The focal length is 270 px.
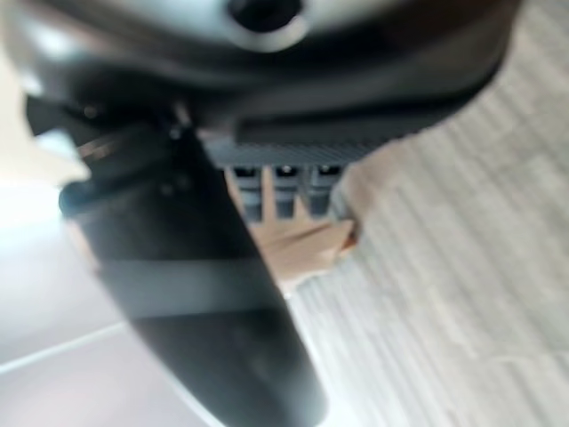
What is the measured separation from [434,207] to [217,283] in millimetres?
836

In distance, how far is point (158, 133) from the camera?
0.197 ft

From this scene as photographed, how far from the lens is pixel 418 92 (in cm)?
6.5

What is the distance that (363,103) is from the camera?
0.069 m

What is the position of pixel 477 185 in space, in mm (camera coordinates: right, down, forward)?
(469, -93, 647)

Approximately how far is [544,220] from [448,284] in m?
0.328

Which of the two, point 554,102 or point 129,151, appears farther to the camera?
point 554,102

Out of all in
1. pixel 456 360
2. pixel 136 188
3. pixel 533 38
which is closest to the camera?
pixel 136 188

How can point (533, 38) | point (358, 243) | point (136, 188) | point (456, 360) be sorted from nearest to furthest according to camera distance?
point (136, 188) < point (533, 38) < point (456, 360) < point (358, 243)

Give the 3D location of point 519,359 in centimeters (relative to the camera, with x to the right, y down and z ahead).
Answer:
(61.4, 35.5, 69.0)

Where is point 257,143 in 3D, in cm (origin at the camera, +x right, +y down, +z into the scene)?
(-0.7, -2.1, 6.9)

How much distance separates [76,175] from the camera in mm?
1353

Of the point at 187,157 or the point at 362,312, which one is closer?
the point at 187,157

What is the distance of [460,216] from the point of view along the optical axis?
0.708m

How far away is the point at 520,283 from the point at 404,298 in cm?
41.1

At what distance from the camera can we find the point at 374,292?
115.4 cm

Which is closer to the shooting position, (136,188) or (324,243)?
(136,188)

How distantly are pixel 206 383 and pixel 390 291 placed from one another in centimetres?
111.1

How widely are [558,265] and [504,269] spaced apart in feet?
0.361

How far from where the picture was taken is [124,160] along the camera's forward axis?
59 millimetres

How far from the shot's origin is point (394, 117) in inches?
2.83

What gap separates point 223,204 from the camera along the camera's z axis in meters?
0.069

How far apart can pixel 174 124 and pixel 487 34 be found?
0.233ft
